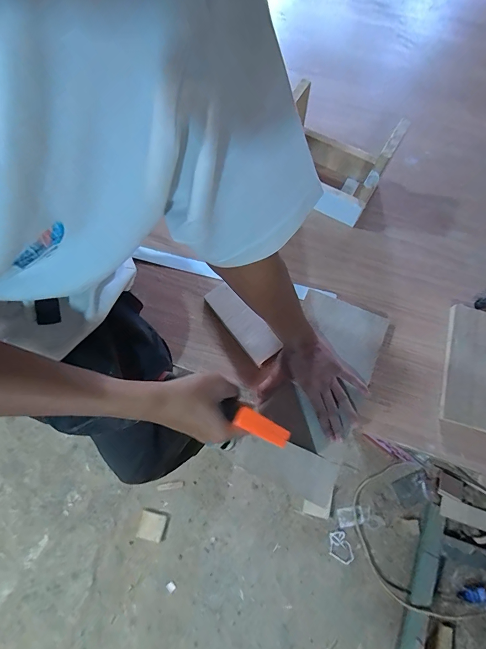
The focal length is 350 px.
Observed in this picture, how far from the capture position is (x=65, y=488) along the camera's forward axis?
1.217 metres

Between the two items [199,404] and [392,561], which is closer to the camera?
[199,404]

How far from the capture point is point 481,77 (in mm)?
830

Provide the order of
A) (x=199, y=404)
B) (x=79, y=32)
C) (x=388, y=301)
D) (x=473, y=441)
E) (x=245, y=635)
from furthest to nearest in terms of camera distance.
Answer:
(x=245, y=635), (x=388, y=301), (x=473, y=441), (x=199, y=404), (x=79, y=32)

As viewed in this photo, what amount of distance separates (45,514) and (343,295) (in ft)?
4.092

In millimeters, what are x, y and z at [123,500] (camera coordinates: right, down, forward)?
(-410, 604, 1192)

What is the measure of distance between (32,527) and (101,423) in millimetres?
1059

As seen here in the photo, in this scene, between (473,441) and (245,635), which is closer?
(473,441)

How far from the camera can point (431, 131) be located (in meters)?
0.780

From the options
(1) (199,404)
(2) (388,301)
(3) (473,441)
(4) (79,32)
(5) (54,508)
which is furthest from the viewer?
(5) (54,508)

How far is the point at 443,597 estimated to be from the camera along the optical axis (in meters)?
1.072

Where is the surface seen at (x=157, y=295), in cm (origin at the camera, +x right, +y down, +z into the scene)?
(-16.2, -5.5, 65.2)

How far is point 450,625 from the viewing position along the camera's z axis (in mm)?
1051

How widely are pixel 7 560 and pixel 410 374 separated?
4.543 ft

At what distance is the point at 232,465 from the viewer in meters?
1.244

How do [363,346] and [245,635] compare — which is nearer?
[363,346]

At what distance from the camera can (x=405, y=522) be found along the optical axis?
1.154 m

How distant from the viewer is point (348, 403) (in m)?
0.553

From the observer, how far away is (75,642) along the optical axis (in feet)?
3.501

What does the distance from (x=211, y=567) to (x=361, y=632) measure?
0.492 meters

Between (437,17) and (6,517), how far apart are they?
1.994 m

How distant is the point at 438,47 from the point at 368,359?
2.769 ft

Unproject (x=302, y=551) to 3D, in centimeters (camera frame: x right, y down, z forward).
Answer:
(19.7, 75.1, 114.7)
